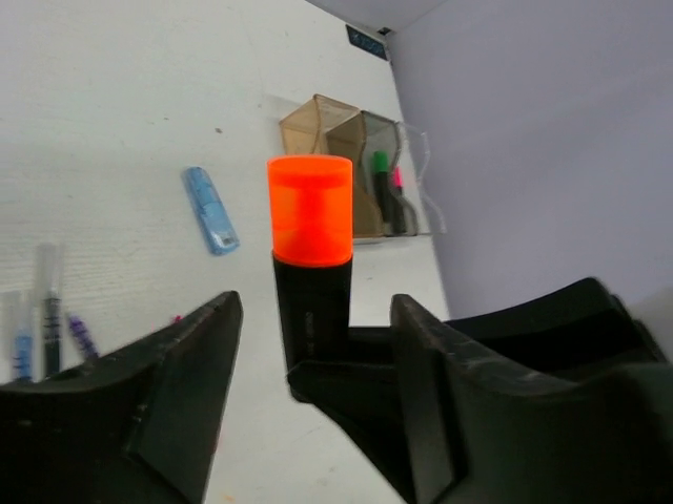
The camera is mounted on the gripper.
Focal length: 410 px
[INFO] point (456, 45) distance to camera: 27.5 inches
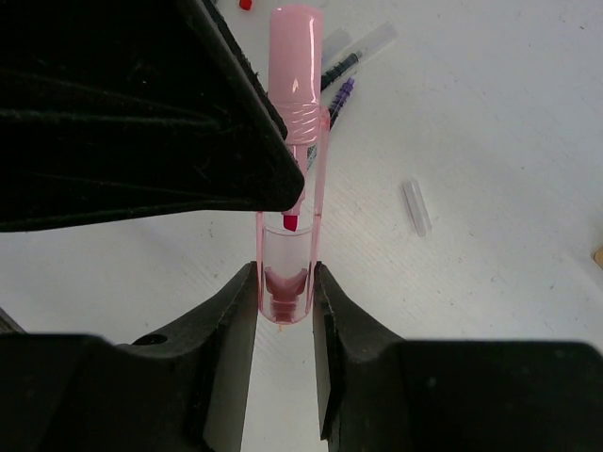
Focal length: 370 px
[INFO] point (274, 252) distance to camera: 5.4 inches
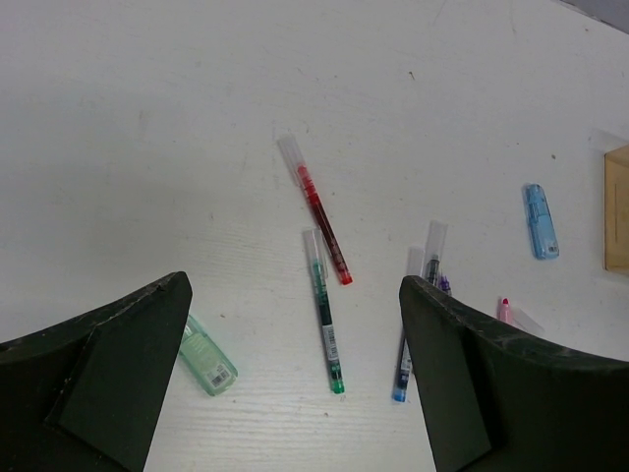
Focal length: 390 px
[INFO] point (587, 239) distance to camera: 18.0 inches
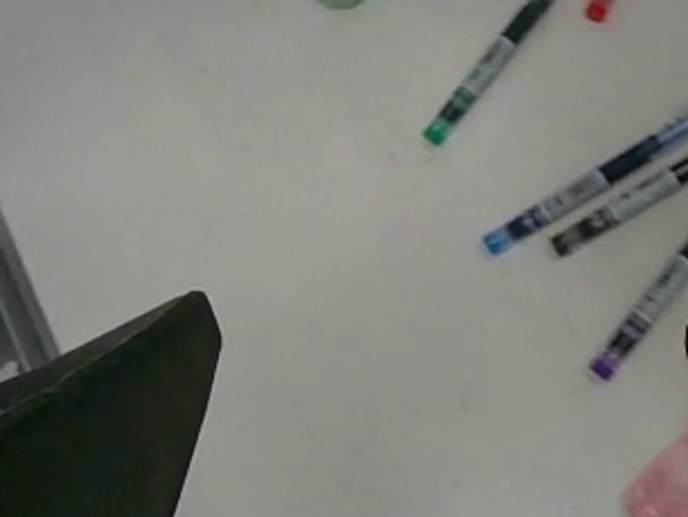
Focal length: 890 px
[INFO] point (77, 495) distance to camera: 4.3 inches
